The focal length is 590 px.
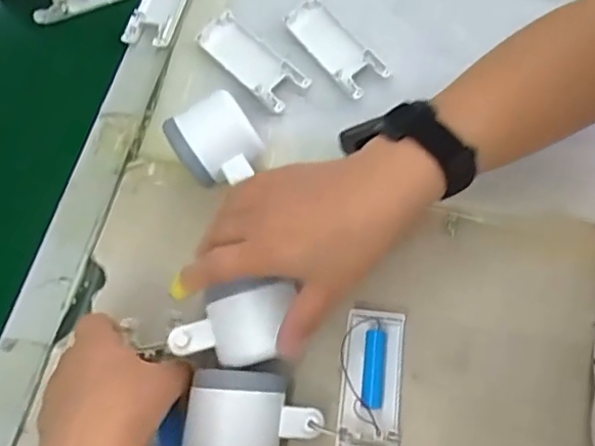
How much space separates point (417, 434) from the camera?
0.399 m

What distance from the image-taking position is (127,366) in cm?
36.7

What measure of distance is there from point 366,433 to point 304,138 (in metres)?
0.224

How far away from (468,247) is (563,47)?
15.6 centimetres

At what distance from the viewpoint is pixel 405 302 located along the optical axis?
0.421 metres

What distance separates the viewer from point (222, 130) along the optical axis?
435 mm

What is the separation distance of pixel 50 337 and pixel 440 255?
0.290m

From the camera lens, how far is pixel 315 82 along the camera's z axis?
0.475m

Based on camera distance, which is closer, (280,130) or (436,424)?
(436,424)

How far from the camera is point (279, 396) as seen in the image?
0.389 meters

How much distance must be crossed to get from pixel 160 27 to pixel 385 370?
1.125 feet

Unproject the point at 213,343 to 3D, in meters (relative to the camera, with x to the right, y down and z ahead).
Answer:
(-0.051, 0.075, 0.400)

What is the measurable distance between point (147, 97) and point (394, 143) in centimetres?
25.1

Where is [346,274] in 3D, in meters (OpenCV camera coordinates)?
(0.031, 0.030, 0.356)

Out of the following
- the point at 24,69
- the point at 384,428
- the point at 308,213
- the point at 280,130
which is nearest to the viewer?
the point at 308,213

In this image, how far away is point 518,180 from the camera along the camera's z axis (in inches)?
17.06

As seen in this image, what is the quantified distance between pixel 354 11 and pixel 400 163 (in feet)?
0.702

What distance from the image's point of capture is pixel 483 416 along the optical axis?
15.53 inches

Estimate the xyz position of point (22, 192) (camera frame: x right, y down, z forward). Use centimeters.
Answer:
(-37.9, -4.7, 89.5)

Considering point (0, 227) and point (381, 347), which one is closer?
point (381, 347)

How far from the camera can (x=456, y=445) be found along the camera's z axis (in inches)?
15.49

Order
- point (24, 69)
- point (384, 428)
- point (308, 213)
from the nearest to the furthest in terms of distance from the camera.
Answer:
point (308, 213) → point (384, 428) → point (24, 69)

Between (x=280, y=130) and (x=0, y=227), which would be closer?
(x=280, y=130)
